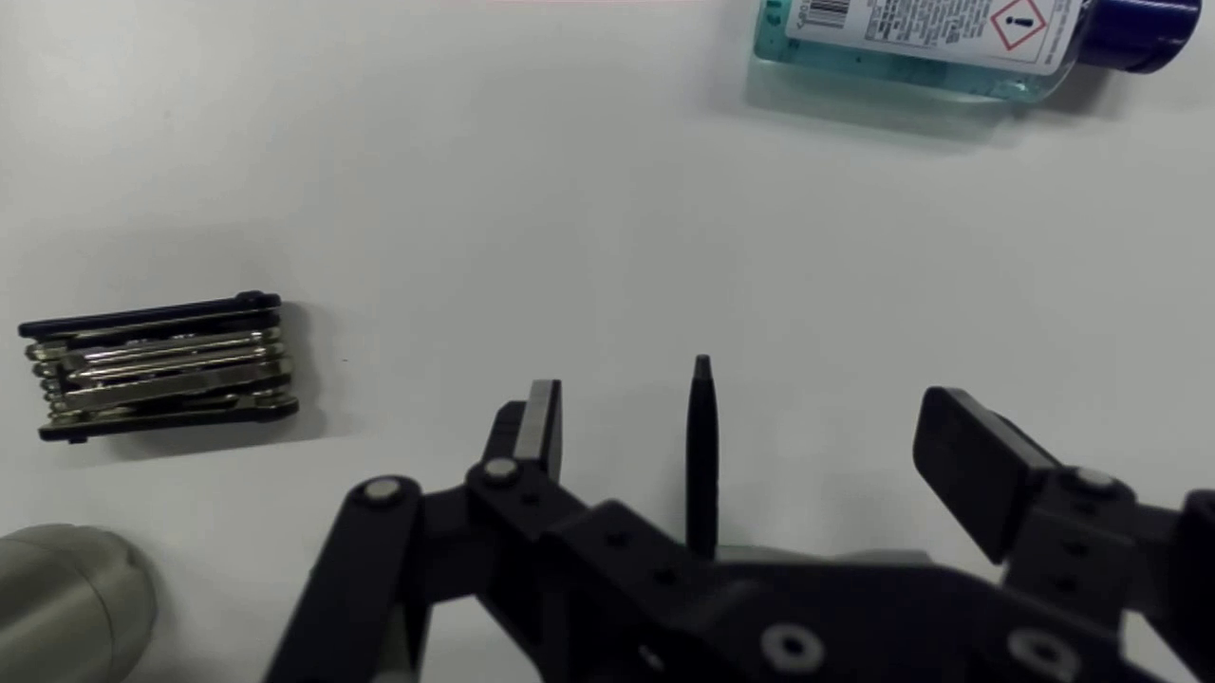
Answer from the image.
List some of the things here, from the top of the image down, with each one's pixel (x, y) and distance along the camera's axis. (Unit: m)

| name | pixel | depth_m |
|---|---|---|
| clear blue sanitizer bottle | [1018, 50] | 0.179 |
| folding multi-tool | [215, 361] | 0.219 |
| black pen | [701, 446] | 0.176 |
| silver metal cylinder | [77, 603] | 0.224 |

